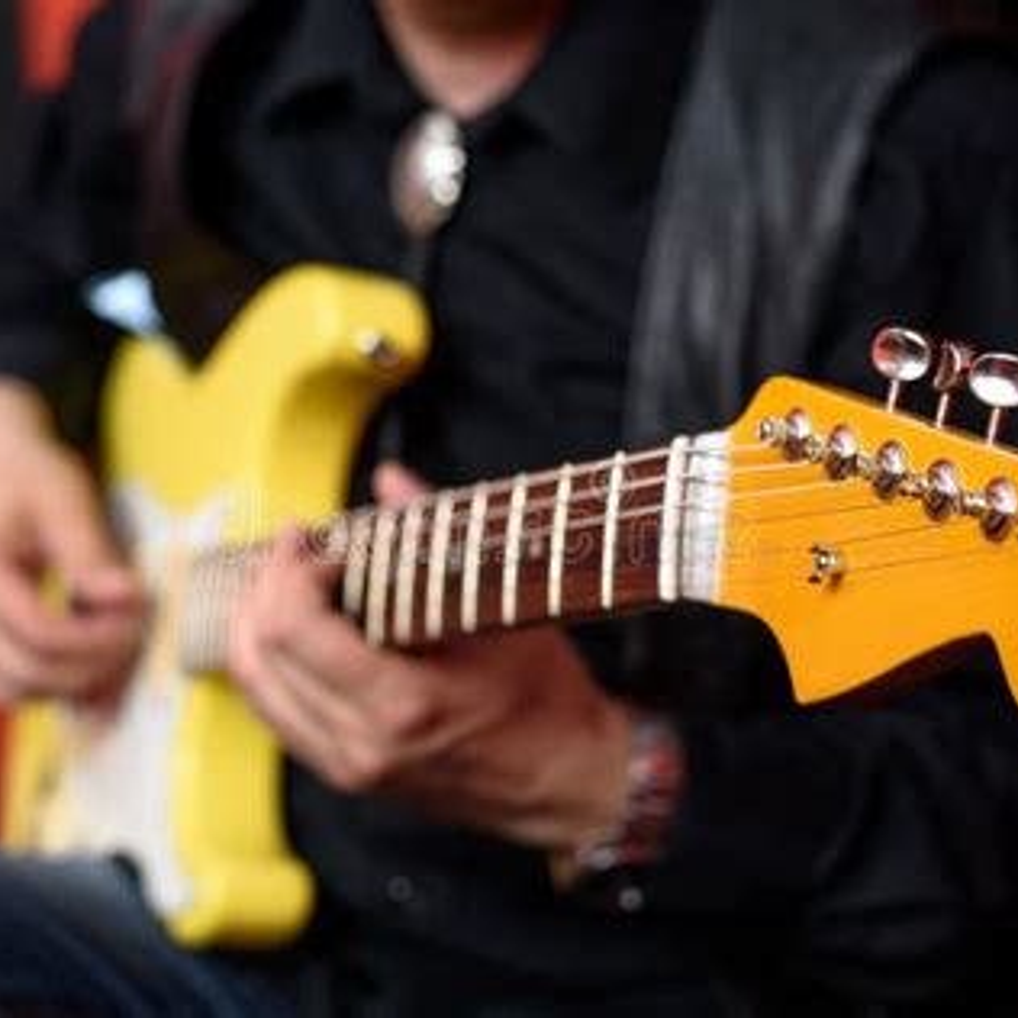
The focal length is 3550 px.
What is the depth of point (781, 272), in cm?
180.1
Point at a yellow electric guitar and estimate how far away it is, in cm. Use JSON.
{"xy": [578, 549], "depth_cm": 155.5}
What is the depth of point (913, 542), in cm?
137.0
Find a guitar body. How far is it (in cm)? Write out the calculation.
Pixel: (185, 507)
Edge pixels: (146, 893), (294, 268)
Size in the image = sqrt((294 - 146)**2 + (893 - 268)**2) = 642 px
True size ~ 35.3 cm
Depth = focal length * true size / size in the image = 3550 * 35.3 / 642 = 195.2 cm
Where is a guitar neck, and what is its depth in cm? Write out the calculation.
Pixel: (500, 552)
Edge pixels: (178, 610), (720, 513)
Size in the image = sqrt((720 - 178)**2 + (610 - 513)**2) = 551 px
True size ~ 24.7 cm
Depth = focal length * true size / size in the image = 3550 * 24.7 / 551 = 159.1 cm
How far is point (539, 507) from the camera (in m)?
1.587
